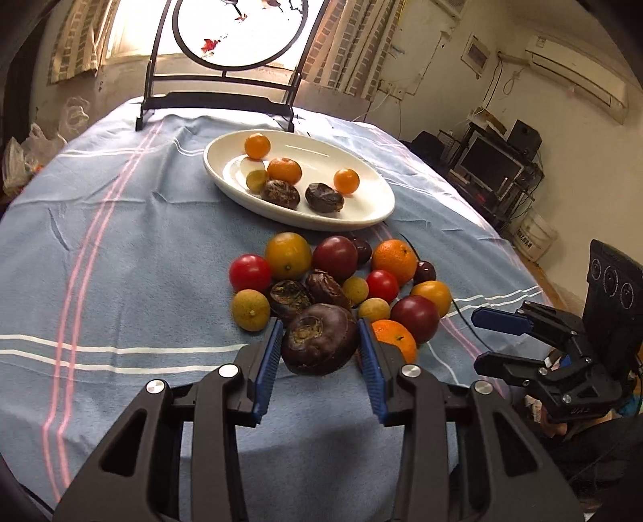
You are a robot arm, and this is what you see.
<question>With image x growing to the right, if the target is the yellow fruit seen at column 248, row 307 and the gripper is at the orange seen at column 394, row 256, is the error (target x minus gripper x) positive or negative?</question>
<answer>negative</answer>
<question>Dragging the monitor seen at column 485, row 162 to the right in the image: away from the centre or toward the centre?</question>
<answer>away from the centre</answer>
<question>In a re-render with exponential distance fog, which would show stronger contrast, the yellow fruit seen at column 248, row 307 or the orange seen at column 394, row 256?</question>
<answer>the yellow fruit</answer>
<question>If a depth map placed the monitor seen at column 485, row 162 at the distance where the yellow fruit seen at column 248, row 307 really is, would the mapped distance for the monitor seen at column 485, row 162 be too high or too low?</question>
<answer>too low</answer>
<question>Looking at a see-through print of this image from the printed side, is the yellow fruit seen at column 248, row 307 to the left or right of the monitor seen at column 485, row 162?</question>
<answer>left</answer>
